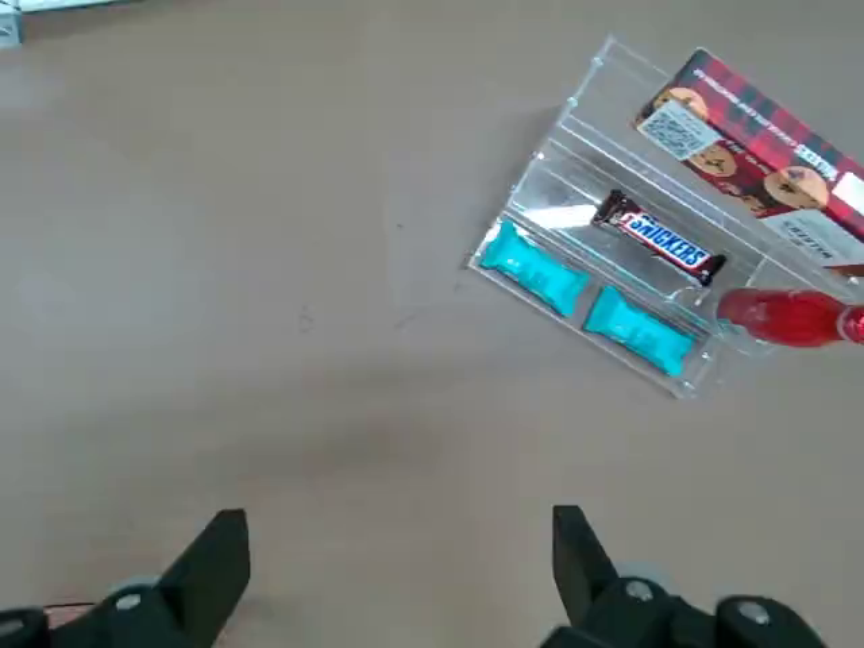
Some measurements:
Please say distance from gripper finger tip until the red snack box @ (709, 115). ~15.0 inches
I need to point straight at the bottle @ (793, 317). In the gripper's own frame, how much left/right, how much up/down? right: 12.2 inches; up: 1.1 inches
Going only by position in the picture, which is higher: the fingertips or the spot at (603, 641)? the fingertips
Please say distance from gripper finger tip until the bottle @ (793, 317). ~16.7 inches
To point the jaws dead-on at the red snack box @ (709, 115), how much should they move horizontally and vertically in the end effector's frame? right: 8.4 inches; up: 7.3 inches
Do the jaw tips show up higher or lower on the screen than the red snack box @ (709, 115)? lower
